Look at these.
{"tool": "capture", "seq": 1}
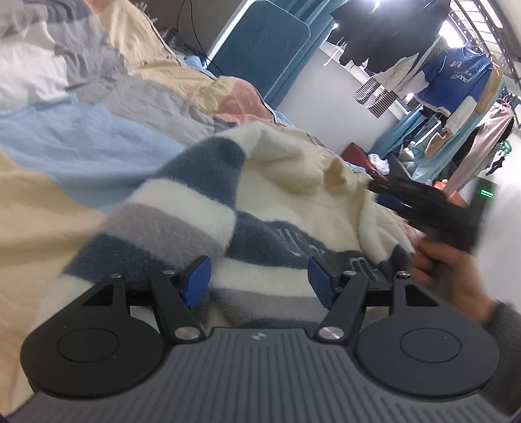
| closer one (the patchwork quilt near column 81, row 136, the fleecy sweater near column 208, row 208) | The fleecy sweater. |
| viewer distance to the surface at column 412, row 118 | 174.4 centimetres. |
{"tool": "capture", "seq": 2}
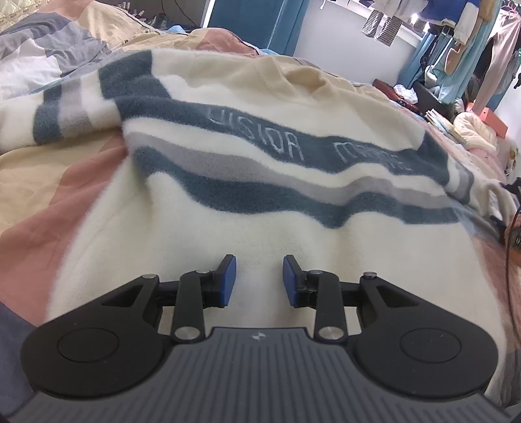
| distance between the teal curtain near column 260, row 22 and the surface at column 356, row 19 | 113.4 centimetres. |
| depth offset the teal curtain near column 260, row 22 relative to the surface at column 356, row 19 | -49.4 centimetres. |
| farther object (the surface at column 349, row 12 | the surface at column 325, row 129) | The surface at column 349, row 12. |
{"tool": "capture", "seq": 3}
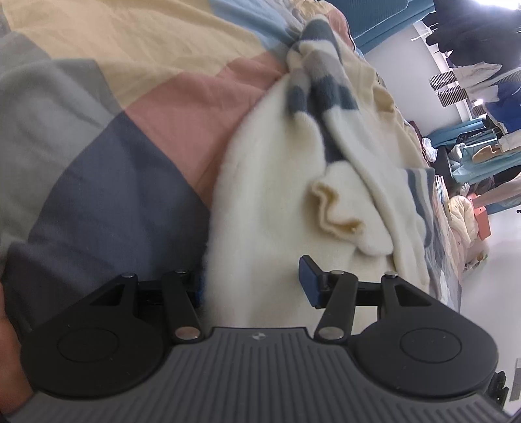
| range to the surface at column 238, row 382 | 4.3 centimetres. |
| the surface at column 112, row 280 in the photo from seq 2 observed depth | 11.8 centimetres. |
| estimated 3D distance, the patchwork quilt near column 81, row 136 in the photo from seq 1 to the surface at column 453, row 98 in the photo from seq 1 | 162.0 centimetres. |
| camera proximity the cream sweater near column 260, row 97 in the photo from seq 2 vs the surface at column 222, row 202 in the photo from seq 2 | The surface at column 222, row 202 in the photo from seq 2. |
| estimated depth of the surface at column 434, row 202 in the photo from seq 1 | 21.8 centimetres. |
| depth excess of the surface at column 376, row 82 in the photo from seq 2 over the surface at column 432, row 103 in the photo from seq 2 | 49.2 centimetres. |
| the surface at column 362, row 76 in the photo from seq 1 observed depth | 175.2 centimetres. |
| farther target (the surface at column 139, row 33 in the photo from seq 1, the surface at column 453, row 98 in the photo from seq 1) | The surface at column 453, row 98 in the photo from seq 1. |
